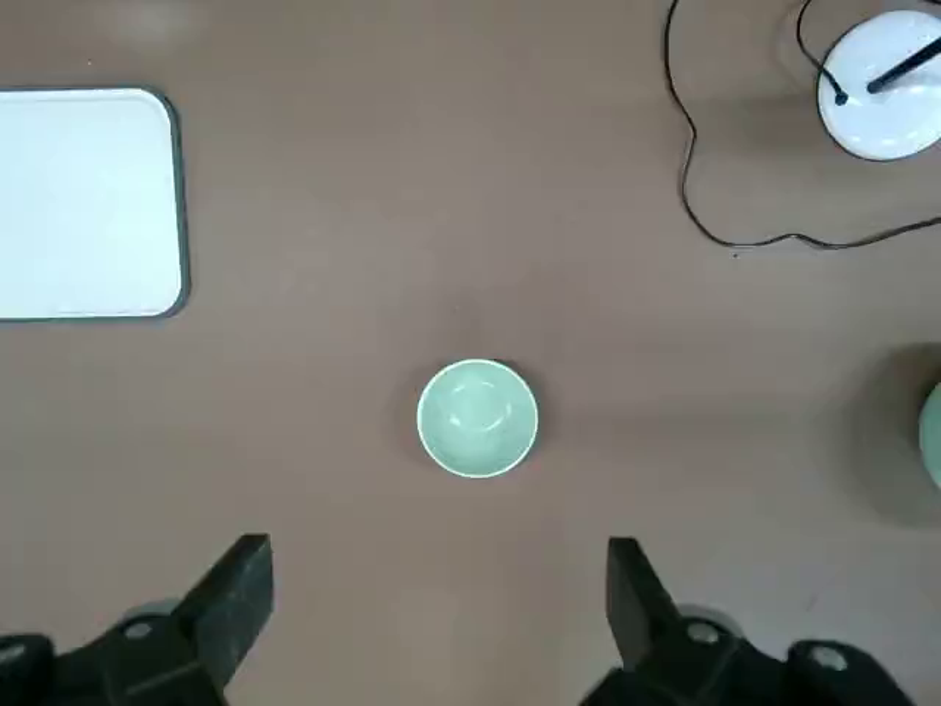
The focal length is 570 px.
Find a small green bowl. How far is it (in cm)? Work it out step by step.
Location: (478, 412)
Edges: (416, 418), (537, 418)
Apparent size = 537 - 416 = 121 px
Real size: about 12.4 cm
Distance from the camera = focal length * real size / apparent size = 570 * 12.4 / 121 = 58.4 cm
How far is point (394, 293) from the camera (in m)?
0.615
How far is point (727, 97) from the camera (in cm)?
57.8
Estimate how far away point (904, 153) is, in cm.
56.7
